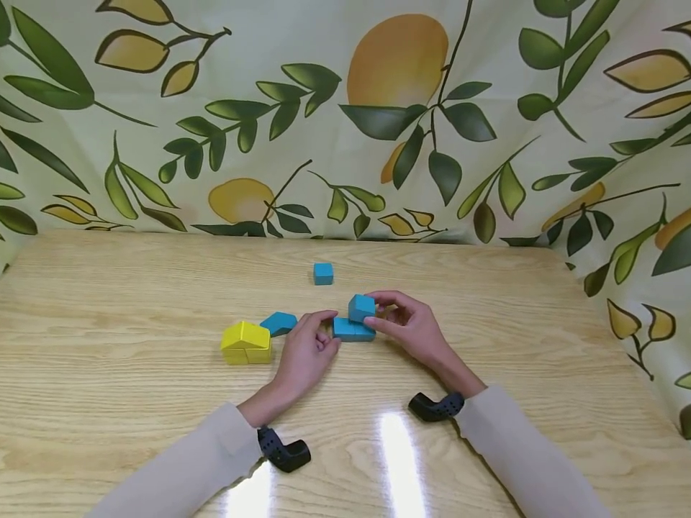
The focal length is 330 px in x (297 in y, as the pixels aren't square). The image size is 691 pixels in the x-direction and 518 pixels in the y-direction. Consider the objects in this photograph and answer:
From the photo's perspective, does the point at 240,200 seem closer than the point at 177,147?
No

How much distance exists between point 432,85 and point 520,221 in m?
0.346

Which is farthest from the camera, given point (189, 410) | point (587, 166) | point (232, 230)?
point (232, 230)

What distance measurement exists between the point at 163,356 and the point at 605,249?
73.7 centimetres

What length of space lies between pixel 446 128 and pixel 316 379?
1.310 feet

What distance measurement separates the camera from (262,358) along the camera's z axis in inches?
17.84

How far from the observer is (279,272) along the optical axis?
577mm

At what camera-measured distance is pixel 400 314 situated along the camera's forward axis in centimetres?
52.6

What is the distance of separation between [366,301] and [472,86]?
325 millimetres

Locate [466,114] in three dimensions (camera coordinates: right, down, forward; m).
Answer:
(0.152, -0.204, 0.441)

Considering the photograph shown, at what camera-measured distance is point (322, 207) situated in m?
0.546

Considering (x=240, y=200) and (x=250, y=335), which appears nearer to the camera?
(x=250, y=335)

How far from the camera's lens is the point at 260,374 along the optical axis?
453 millimetres

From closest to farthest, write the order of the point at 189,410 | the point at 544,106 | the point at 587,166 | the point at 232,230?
1. the point at 189,410
2. the point at 544,106
3. the point at 587,166
4. the point at 232,230

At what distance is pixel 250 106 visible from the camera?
15.14 inches

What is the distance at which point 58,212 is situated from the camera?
1.794 feet

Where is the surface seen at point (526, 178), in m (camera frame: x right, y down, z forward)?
(0.284, -0.141, 0.558)

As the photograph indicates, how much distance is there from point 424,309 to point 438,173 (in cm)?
22.8

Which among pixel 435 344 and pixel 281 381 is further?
pixel 435 344

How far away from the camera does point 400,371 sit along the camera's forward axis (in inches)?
19.07

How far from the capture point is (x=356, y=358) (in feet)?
1.609

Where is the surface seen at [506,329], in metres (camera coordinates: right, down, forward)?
(0.252, 0.123, 0.555)

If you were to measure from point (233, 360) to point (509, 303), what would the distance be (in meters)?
0.459
